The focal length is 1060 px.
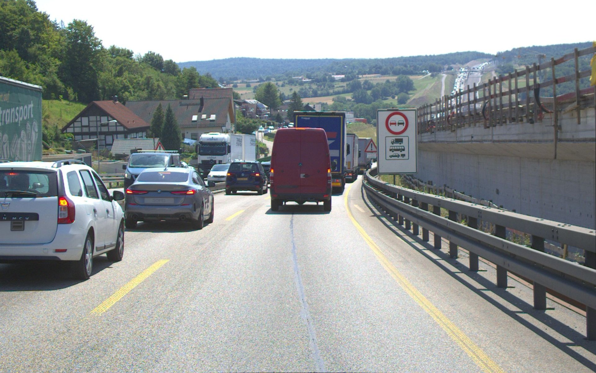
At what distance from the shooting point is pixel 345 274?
1476cm

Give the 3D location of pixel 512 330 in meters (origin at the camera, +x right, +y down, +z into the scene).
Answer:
(2.02, 1.37, 9.94)

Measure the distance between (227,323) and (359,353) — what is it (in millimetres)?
1924

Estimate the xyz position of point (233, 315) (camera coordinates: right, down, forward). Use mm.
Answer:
(-630, 1331, 10737)

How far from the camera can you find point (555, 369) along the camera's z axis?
26.4ft

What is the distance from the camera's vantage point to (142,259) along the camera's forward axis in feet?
54.9

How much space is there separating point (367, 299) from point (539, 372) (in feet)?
13.8

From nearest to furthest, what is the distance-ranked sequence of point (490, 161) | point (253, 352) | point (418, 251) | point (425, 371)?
point (425, 371) < point (253, 352) < point (418, 251) < point (490, 161)

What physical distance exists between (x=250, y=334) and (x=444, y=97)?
1873 inches

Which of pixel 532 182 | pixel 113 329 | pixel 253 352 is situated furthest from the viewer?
pixel 532 182

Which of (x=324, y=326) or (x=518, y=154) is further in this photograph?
(x=518, y=154)

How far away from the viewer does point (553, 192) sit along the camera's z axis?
35.5 meters

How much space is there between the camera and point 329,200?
34.0 m

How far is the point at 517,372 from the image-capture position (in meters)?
8.01

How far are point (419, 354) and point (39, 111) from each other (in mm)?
27620

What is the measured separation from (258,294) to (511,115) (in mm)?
25293

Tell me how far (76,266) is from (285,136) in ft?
66.4

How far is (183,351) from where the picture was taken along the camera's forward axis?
865 cm

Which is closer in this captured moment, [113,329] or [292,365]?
[292,365]

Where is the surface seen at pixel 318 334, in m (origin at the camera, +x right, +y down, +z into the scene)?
(0.20, 1.36, 9.64)

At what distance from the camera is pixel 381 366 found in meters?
8.20

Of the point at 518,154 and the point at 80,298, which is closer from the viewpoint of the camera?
the point at 80,298

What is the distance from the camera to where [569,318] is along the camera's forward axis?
10.9m
